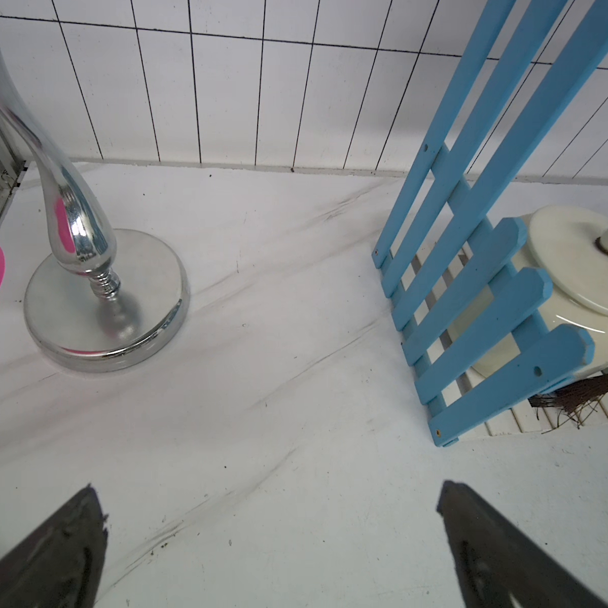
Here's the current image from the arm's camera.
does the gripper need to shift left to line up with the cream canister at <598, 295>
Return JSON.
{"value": false}

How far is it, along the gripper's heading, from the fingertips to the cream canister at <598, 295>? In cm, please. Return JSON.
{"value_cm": 13.4}

